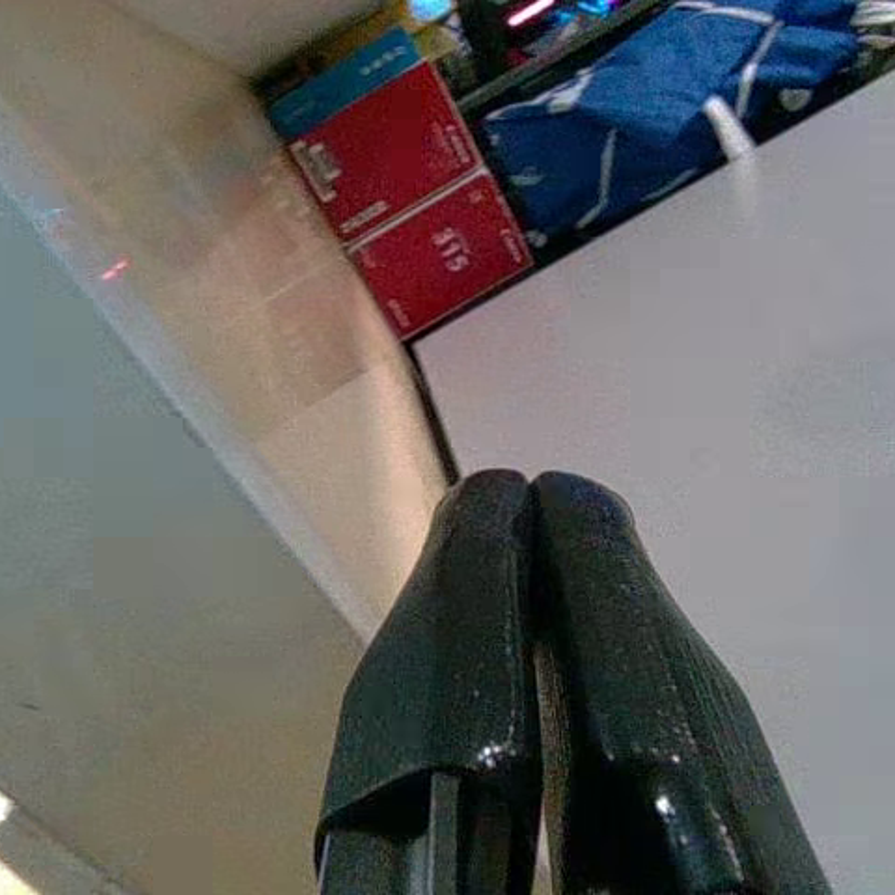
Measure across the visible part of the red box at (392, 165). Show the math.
Physical size ≈ 10.0 cm
Endpoints: (356, 103), (416, 204)
Size in pixels = √((416 - 356)² + (204 - 103)²) = 117 px
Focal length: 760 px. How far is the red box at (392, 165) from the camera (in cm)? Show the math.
Distance from the camera = focal length × physical size / size in pixels = 760 × 10.0 / 117 = 65.0 cm
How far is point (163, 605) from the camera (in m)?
0.14
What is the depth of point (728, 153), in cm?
67.8
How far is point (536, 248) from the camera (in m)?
0.75
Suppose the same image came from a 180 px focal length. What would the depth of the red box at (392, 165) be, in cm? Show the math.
Distance from the camera = focal length × physical size / size in pixels = 180 × 10.0 / 117 = 15.4 cm
